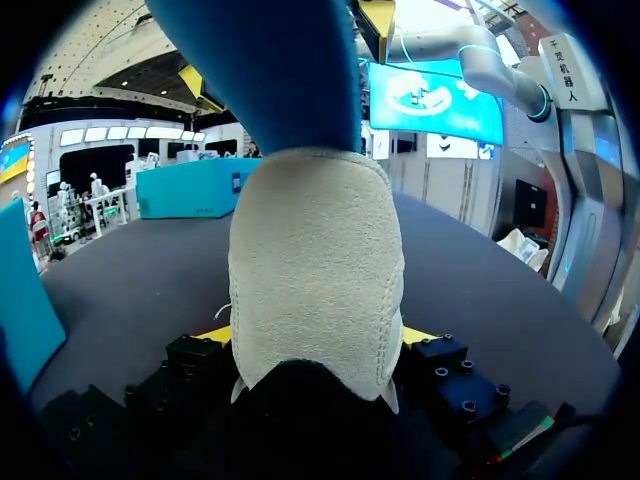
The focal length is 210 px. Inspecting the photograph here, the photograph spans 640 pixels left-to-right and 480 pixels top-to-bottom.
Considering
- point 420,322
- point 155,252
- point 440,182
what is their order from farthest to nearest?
point 440,182, point 155,252, point 420,322

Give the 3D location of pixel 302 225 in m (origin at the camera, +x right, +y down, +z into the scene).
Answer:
(-0.005, -0.006, 0.062)

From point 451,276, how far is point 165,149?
7204mm

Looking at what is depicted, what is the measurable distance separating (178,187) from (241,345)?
51.1 centimetres

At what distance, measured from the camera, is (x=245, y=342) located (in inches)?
2.37

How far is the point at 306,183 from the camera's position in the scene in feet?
0.207

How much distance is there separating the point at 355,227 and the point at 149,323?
0.191m

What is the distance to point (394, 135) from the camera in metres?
4.673

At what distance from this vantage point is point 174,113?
466.7 centimetres

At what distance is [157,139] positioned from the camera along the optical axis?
14.343ft

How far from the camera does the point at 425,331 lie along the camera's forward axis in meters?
0.149

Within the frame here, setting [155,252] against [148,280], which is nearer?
[148,280]

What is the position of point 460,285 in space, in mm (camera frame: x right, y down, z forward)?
(174, 49, 213)

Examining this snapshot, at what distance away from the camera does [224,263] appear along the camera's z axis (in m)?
0.250

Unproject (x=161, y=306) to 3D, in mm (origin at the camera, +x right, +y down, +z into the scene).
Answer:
(-152, 60, 158)

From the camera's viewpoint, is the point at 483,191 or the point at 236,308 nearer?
the point at 236,308

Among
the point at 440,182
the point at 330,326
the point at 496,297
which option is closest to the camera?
the point at 330,326

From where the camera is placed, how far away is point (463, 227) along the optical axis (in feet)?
1.511

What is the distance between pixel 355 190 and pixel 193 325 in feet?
0.538

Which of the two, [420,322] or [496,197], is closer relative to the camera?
[420,322]

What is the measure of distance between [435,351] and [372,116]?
1.705 metres

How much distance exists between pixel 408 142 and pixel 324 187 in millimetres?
5611

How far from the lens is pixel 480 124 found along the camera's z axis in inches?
36.52
